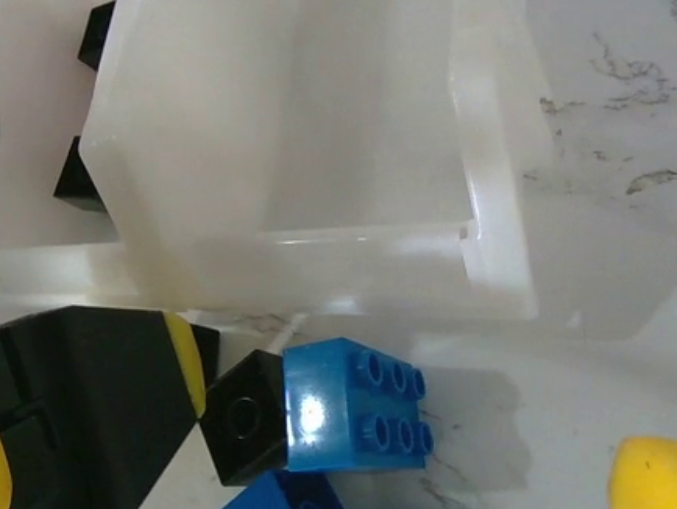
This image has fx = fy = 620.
### For someone facing the lens head-on, which arm, right or left, could reach the marble located at (665, 217) without crossing their body?
Left.

### Would the marble located at (665, 217) survive a crop that discards everything to the left of the gripper?
Yes.

### If the robot must leave behind whichever item appears nearer the bottom of the photo, which of the marble located at (665, 217) or the blue plastic brick located at (353, 397) does it take?
The marble.

